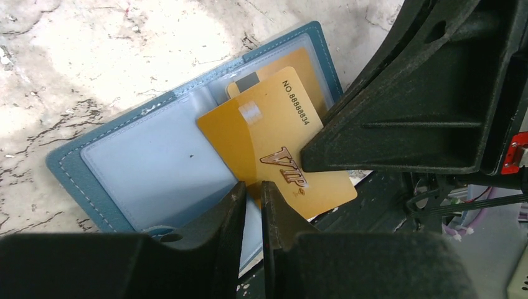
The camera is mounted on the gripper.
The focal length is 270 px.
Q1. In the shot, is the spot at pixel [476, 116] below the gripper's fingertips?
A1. no

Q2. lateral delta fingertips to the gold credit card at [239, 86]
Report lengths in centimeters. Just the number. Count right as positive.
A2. -0.7

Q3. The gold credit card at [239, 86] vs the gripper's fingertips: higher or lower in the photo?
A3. higher

